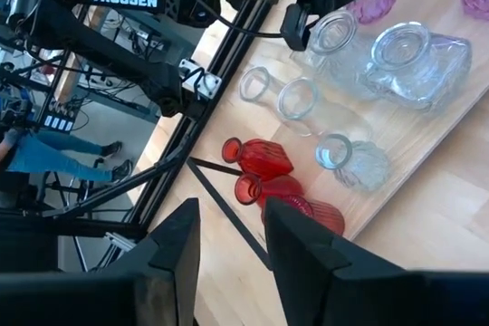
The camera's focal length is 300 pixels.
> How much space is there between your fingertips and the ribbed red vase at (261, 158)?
32.3 centimeters.
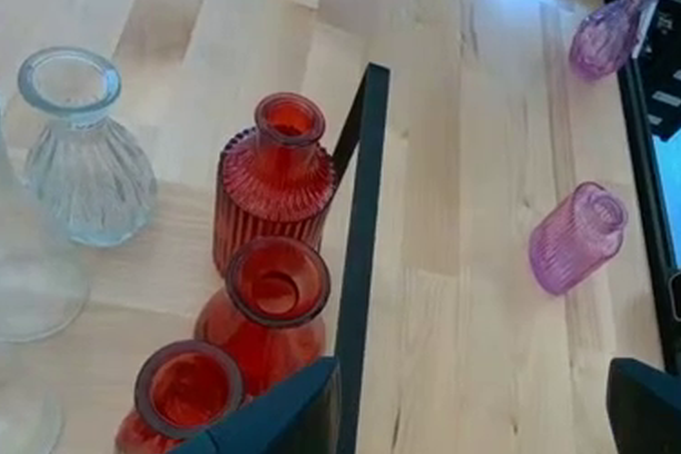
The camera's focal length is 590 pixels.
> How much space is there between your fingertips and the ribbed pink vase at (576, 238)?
34.5 centimeters.
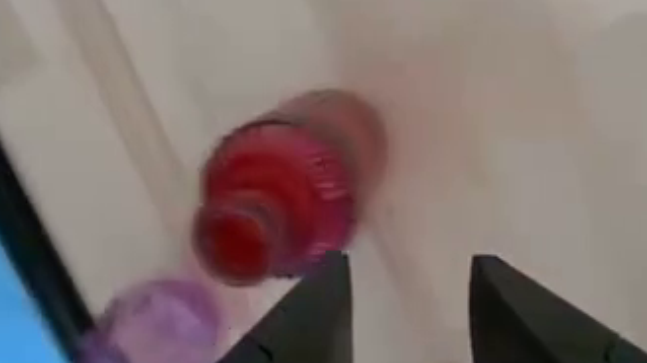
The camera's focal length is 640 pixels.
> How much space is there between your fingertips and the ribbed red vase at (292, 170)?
9.8 centimeters.
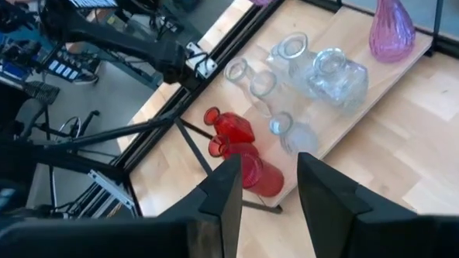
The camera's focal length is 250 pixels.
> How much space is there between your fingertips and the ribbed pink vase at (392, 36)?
40.0 centimeters.
